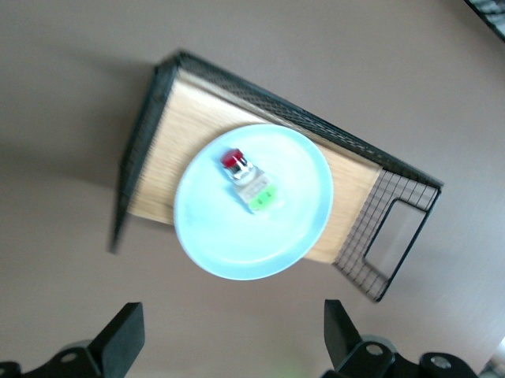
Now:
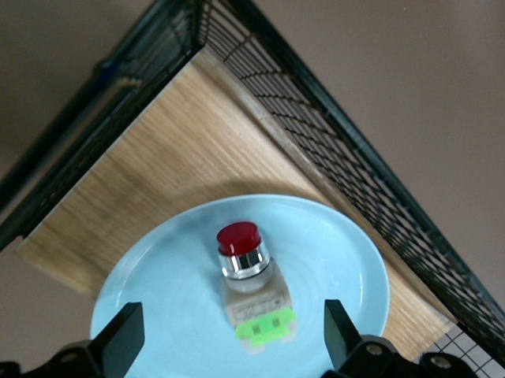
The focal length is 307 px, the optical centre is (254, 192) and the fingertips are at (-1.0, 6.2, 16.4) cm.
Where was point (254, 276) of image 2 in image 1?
[247, 174]
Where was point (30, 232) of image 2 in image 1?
[129, 197]
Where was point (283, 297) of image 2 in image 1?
[266, 179]
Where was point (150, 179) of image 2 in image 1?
[174, 146]
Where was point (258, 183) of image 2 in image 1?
[229, 127]
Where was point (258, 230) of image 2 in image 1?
[239, 149]
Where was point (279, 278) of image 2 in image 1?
[261, 171]
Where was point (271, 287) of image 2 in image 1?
[257, 176]
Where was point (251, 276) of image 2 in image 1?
[245, 175]
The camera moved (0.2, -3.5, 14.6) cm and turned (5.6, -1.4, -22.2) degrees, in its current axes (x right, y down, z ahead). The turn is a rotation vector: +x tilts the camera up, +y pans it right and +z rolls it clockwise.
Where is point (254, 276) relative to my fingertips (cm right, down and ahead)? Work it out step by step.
Same point in image 1: (247, 174)
Lens distortion: small
Corrected for the turn = (247, 174) rotated by (-5.6, 1.4, 22.2) degrees = (256, 203)
Shift in y = 203 − 276 = -73 px
Pixels from centre = 203 − 192 = 11 px
Depth = (focal length × move down − pixels from centre × move ahead) / shift = (307 × (-3.5) − 11 × 14.6) / (-73) = (-1074.5 − 160.6) / (-73) = -1235.1 / (-73) = 16.9 cm
Right of the camera = (x − centre x) × depth / focal length = (254 − 254) × 16.9 / 307 = 0.0 cm
Down from the camera = (y − centre y) × depth / focal length = (276 − 192) × 16.9 / 307 = 4.6 cm
From the fingertips = (right, down, depth) − fingertips = (0.0, 4.6, 16.9) − (-1.0, 6.2, 16.4) = (1.0, -1.6, 0.5) cm
Between the fingers? maybe
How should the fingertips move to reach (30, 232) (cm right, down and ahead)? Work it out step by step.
Same point in image 1: (129, 197)
Lens distortion: small
Corrected for the turn = (129, 197) rotated by (-5.6, 1.4, 22.2) degrees = (139, 180)
Shift in x = 139 − 30 = 109 px
Pixels from centre = 139 − 254 = -115 px
Depth = (focal length × move right − pixels from centre × move ahead) / shift = (307 × 0.2 − (-115) × 14.6) / 109 = (61.4 − (-1679)) / 109 = 1740.4 / 109 = 16.0 cm
Right of the camera ≈ -11.9 cm
Down from the camera ≈ 2.1 cm
From the fingertips = (right, down, depth) − fingertips = (-11.9, 2.1, 16.0) − (-1.0, 6.2, 16.4) = (-10.9, -4.1, -0.4) cm
Between the fingers? no
